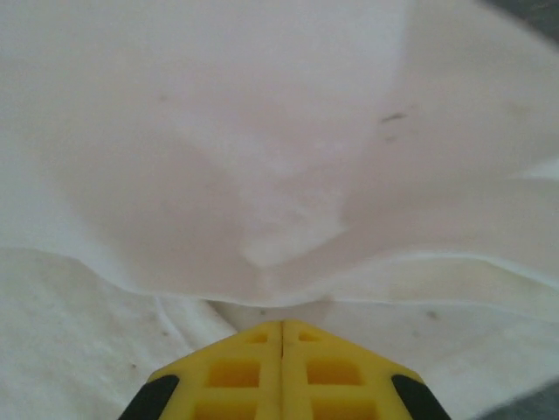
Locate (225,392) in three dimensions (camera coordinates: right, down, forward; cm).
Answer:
(-1.0, 3.2, 5.8)

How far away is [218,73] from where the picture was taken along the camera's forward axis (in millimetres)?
115

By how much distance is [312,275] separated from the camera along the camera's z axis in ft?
0.377

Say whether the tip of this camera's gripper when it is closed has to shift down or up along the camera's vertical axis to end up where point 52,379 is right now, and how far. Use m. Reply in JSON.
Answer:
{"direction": "down", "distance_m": 0.023}

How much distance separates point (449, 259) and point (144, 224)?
4.08 inches

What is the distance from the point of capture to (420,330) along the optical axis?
0.377ft

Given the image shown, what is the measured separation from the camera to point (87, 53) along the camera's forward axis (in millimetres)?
115

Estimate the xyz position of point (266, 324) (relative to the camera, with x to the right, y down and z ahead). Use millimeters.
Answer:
(-4, 30, 86)

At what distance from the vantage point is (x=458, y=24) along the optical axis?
11.5 cm

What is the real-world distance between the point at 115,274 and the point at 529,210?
0.141 meters

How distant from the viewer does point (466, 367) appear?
0.376 ft

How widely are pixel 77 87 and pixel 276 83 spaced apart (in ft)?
0.222

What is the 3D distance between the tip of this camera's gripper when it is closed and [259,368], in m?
0.026

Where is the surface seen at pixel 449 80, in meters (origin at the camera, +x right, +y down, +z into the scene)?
(0.056, -0.043, 0.115)

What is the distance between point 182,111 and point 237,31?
33 mm

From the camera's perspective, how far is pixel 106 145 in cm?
11.5

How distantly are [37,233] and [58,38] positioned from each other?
0.217 ft

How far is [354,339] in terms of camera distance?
0.377ft

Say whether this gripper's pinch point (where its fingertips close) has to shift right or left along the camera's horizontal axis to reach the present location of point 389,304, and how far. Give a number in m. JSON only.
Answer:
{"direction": "right", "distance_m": 0.035}

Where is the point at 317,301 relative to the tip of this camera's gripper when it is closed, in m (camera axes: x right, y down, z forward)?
(0.011, -0.003, 0.022)

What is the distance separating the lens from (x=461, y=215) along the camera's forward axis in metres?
0.115

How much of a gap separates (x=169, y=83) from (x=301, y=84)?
4.5cm
